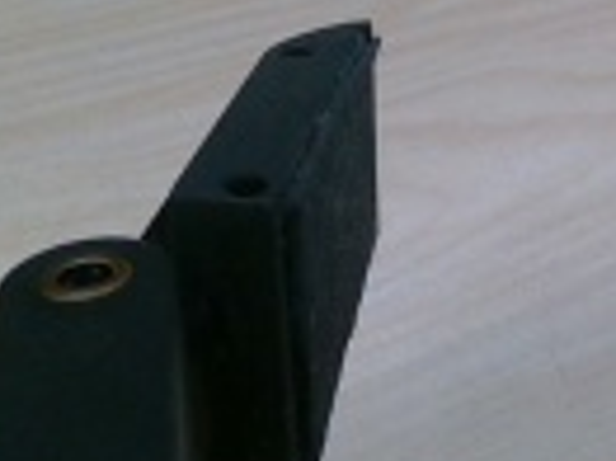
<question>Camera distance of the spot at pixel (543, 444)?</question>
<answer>7.9 inches.</answer>
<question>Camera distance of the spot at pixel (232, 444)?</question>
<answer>3.5 inches.</answer>
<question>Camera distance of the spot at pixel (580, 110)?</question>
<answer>9.7 inches.</answer>
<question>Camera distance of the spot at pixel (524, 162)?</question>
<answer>9.4 inches.</answer>
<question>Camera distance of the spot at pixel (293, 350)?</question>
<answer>3.3 inches.</answer>
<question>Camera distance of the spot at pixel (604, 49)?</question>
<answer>10.1 inches.</answer>
